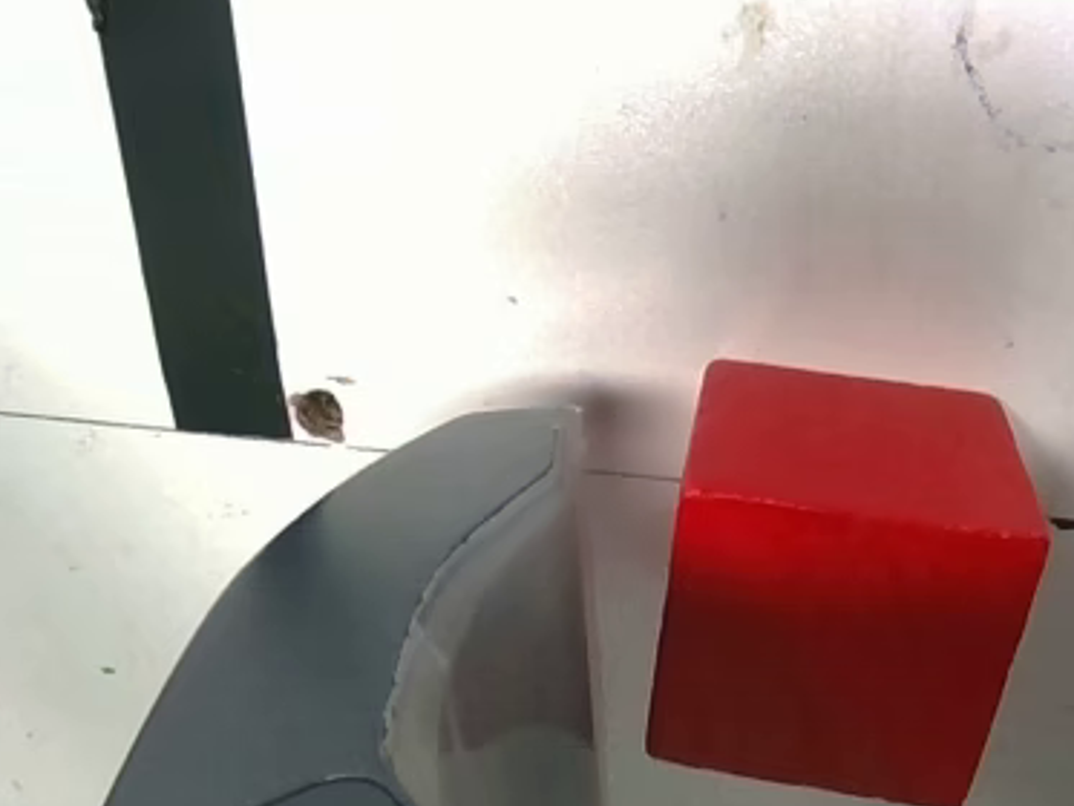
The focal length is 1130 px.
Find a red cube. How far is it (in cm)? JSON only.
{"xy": [859, 548], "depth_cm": 12.0}
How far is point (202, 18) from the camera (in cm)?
14.8
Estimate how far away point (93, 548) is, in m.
0.195
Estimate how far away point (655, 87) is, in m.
0.141
